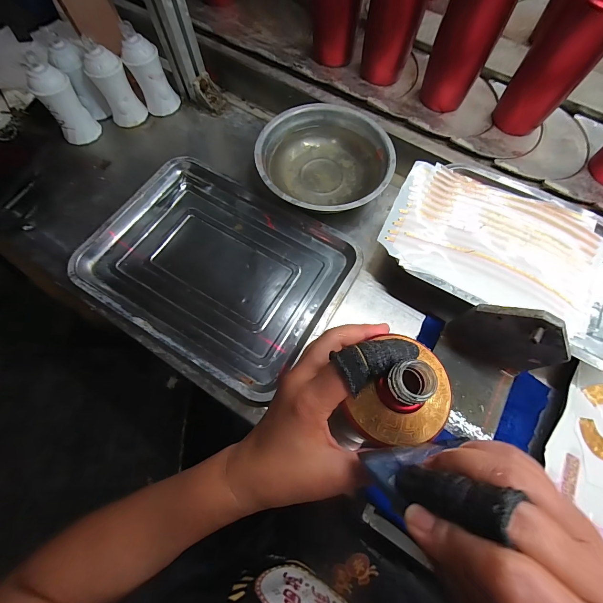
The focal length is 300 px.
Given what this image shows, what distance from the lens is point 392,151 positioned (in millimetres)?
444

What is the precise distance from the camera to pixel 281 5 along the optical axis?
59.4cm

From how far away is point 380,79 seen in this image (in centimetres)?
52.8

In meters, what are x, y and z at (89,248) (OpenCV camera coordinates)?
(-0.292, -0.072, 0.411)

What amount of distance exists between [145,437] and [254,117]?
2.393ft

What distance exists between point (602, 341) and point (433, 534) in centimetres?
36.0

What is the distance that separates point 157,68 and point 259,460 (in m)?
0.599

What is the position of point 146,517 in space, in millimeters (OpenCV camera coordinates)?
(-122, 171, 236)

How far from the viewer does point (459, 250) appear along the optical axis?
391 mm

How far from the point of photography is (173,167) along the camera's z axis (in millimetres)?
468

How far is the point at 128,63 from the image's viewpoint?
18.62 inches

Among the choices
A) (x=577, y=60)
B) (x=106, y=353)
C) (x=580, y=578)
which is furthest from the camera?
(x=106, y=353)

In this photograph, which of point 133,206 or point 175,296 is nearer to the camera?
point 175,296

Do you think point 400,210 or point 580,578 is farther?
point 400,210

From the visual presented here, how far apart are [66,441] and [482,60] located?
104.6cm

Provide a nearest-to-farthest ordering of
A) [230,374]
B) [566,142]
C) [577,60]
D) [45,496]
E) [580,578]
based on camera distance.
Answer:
1. [580,578]
2. [230,374]
3. [577,60]
4. [566,142]
5. [45,496]

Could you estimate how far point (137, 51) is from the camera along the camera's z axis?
461 mm

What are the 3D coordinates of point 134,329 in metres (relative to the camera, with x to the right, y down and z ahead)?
(-0.211, 0.035, 0.378)

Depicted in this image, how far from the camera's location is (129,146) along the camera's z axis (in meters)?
0.520

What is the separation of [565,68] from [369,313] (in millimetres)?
431

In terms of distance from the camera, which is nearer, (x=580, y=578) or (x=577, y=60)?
(x=580, y=578)

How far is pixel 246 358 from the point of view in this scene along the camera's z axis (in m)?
0.377

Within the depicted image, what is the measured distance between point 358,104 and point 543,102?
27.4 centimetres
